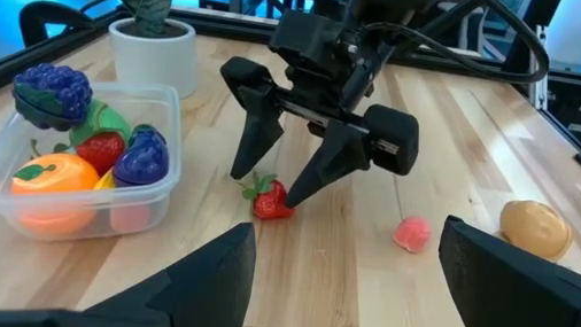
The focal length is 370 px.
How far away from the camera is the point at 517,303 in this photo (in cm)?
6.9

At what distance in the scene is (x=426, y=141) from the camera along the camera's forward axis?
45.8cm

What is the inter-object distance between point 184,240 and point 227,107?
0.22 m

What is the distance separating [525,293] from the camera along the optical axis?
0.218 ft

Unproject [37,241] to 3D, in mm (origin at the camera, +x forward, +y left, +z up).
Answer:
(267, 177, -55)

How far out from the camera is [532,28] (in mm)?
636

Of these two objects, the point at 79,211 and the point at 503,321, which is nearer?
the point at 503,321

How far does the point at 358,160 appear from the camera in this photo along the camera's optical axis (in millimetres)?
308

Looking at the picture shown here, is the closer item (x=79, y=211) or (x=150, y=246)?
(x=79, y=211)

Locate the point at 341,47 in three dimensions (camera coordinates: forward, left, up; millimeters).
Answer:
(268, -37, 83)

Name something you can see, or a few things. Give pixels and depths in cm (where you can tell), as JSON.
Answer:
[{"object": "red strawberry", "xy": [271, 201], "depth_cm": 29.6}, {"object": "clear tupperware", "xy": [76, 174]}]

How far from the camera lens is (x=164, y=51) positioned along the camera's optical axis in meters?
0.43

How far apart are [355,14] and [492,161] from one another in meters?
0.26

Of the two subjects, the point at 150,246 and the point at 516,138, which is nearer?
the point at 150,246

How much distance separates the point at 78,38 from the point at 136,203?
435 millimetres

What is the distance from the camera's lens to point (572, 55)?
13.472ft

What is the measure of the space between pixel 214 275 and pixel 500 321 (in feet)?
0.20

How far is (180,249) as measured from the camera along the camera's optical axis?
0.28m
